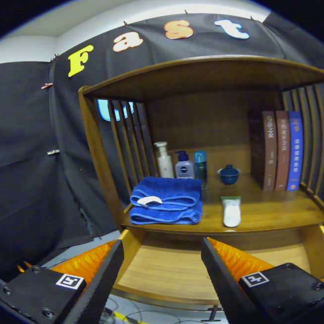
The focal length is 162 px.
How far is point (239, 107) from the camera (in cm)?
47.3
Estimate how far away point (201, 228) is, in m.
0.339
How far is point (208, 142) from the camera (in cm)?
57.2
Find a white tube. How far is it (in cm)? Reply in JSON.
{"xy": [231, 212], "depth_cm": 34.6}
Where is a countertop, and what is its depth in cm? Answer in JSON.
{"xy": [272, 212], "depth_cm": 32.6}
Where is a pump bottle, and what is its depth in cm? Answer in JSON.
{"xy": [184, 165], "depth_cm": 51.8}
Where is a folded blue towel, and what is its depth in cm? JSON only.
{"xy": [166, 201], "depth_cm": 38.8}
